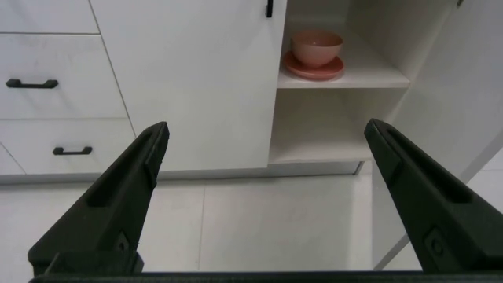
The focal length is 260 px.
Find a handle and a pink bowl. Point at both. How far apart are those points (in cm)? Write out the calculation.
Handle: pixel (12, 83), depth ≈ 59.4 cm
Pink bowl: pixel (318, 38), depth ≈ 76.7 cm
Gap across the image ≈ 76.8 cm
Depth gap = 76.7 - 59.4 = 17.3 cm
Distance = sqrt(gap across the image^2 + depth gap^2) = sqrt(76.8^2 + 17.3^2) = 78.7 cm
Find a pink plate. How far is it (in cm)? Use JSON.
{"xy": [324, 73], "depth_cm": 69.3}
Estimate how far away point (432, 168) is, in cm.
9.4
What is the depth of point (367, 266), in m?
0.742
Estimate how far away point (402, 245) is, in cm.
77.4
